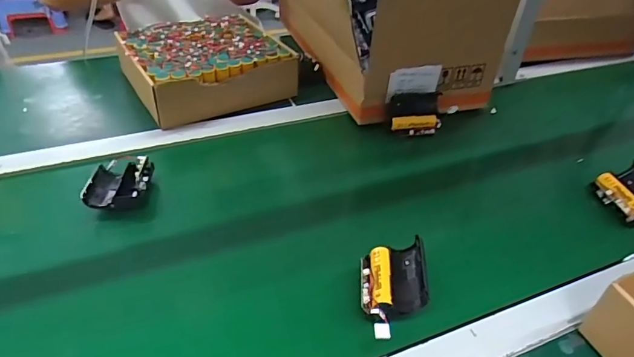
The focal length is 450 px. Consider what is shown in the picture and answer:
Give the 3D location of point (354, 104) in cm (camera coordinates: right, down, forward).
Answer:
(5.8, -11.5, 71.2)

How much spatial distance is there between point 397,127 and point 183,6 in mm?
656

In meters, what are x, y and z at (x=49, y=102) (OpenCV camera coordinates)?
(-0.539, -0.153, 0.917)

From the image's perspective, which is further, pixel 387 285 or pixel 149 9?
pixel 149 9

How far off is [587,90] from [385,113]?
27.43 inches

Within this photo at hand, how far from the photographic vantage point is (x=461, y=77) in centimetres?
72.7

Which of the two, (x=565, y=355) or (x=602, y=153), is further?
(x=602, y=153)

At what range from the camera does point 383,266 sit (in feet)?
1.52

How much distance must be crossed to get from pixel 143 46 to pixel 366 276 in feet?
1.73

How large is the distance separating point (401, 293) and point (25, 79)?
0.85m

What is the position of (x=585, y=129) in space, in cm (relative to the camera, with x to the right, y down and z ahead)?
(66.6, -12.1, 112.8)

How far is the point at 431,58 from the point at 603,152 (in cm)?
75.1

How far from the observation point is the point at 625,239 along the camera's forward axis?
57.4 centimetres

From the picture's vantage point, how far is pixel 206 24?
82.2cm

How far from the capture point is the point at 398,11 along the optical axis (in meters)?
0.62

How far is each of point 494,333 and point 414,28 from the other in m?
0.42

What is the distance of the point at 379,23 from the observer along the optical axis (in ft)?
2.04

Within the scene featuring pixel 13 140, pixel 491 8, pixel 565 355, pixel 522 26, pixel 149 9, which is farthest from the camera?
pixel 149 9

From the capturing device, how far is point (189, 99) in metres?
0.67

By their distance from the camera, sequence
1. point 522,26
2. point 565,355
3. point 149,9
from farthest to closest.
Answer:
point 149,9 > point 522,26 > point 565,355

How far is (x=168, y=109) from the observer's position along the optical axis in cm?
66.0

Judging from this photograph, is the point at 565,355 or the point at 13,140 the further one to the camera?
the point at 13,140

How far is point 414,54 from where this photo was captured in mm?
673
